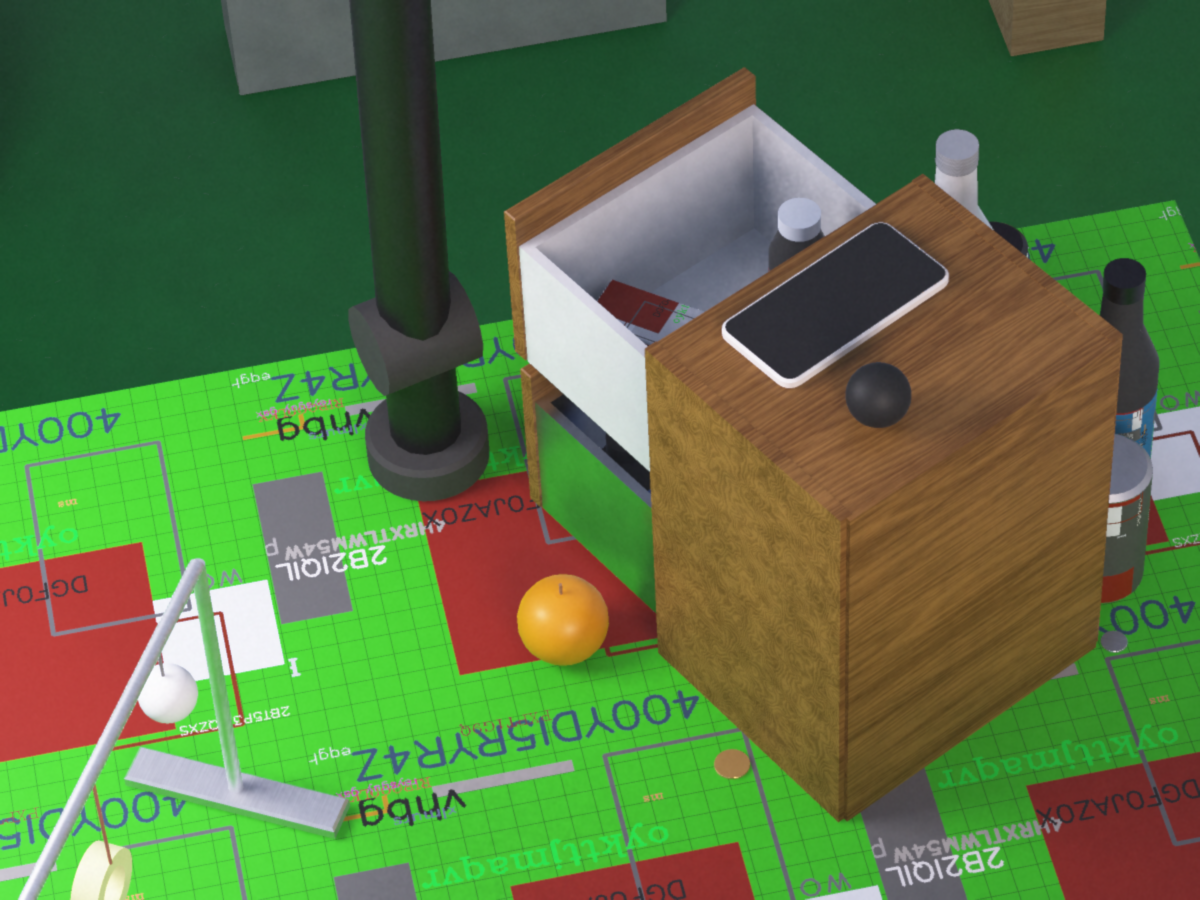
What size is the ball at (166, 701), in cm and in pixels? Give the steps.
Real span ≈ 3.8 cm
Edge pixels: (157, 720), (183, 668)
Span in the image = sqrt((183 - 157)^2 + (720 - 668)^2) = 58 px
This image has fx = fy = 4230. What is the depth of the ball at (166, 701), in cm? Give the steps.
Depth = focal length * real span / span in the image = 4230 * 3.8 / 58 = 277.1 cm
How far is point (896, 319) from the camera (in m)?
2.835
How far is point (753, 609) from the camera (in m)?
2.903
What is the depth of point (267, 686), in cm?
307.1
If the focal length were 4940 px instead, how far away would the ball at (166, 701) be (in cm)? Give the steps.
Depth = focal length * real span / span in the image = 4940 * 3.8 / 58 = 323.7 cm
